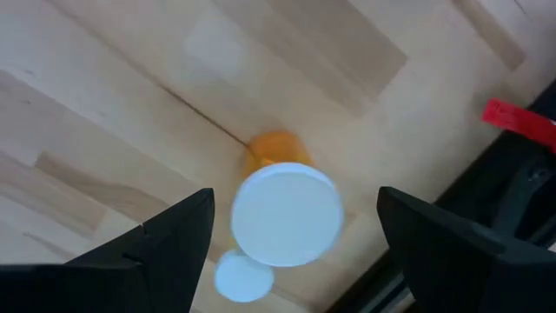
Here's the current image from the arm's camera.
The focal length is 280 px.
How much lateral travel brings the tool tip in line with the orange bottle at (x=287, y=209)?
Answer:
7 millimetres left.
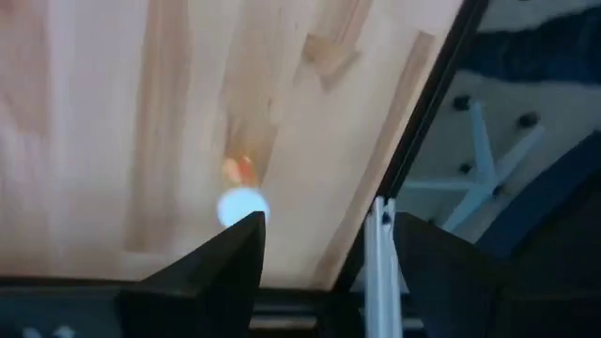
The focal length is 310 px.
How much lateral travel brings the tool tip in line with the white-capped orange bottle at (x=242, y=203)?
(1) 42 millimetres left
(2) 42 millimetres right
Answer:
(1)
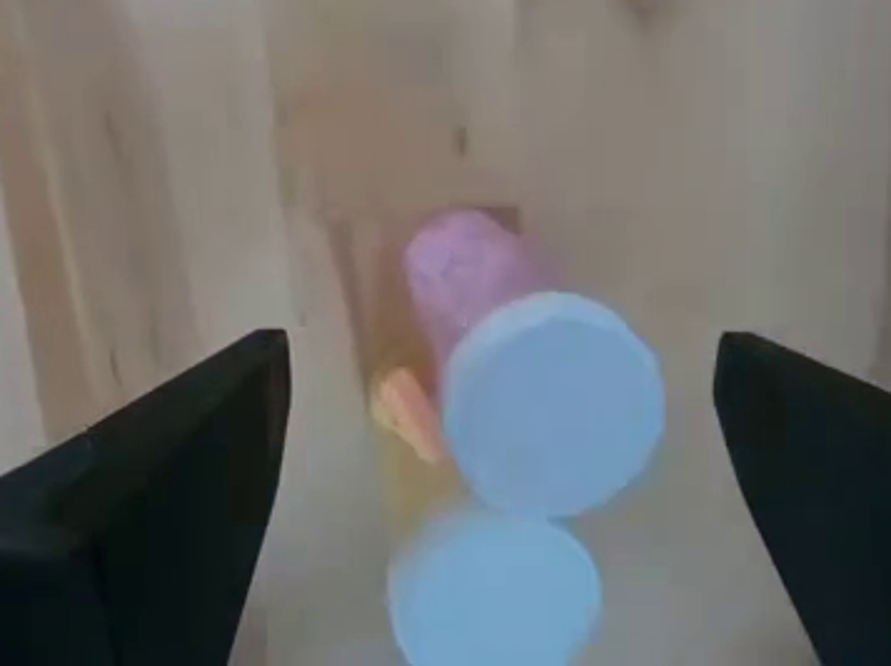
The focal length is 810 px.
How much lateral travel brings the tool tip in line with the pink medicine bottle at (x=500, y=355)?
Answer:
3 millimetres left.
